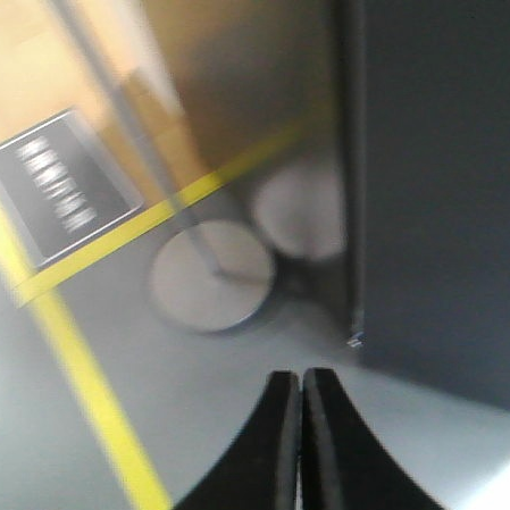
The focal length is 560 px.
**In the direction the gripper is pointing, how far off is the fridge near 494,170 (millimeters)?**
381 mm

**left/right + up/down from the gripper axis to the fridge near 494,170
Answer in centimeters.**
18.4 cm to the right; 4.6 cm down

